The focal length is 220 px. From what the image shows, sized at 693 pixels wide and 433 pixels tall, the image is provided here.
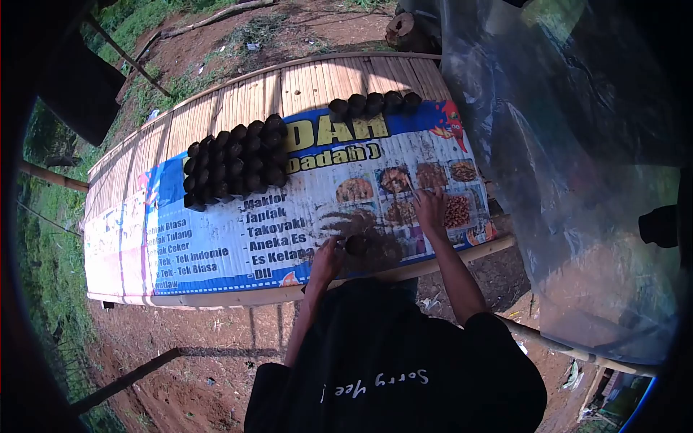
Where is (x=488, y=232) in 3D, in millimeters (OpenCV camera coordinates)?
(472, 52, 682)

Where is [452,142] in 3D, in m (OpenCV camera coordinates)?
(0.353, -0.274, 0.715)

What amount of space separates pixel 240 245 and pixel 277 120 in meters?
0.418

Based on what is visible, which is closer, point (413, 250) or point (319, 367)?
point (319, 367)

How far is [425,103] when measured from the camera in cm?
72.5

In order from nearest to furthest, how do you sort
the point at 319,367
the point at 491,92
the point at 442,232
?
the point at 319,367 → the point at 442,232 → the point at 491,92

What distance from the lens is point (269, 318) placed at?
4.468 feet

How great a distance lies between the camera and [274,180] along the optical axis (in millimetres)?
606

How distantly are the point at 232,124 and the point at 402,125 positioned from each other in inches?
24.77

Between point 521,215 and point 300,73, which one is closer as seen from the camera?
point 300,73

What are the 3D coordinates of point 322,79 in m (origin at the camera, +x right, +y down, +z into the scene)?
(-0.126, -0.532, 0.721)

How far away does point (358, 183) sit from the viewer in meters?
0.677

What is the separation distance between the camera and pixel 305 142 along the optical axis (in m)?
0.686

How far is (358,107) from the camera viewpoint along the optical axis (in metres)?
0.651

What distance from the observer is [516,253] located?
4.903ft

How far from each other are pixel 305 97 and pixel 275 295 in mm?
689

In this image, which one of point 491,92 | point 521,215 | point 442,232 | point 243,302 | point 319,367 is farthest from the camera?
point 521,215

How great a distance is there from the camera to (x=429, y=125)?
71.3 centimetres

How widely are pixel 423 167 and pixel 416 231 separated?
214 mm

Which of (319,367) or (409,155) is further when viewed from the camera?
(409,155)

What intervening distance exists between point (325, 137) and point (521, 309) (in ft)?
6.984

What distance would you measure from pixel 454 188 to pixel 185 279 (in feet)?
3.342

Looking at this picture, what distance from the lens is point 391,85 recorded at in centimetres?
73.1
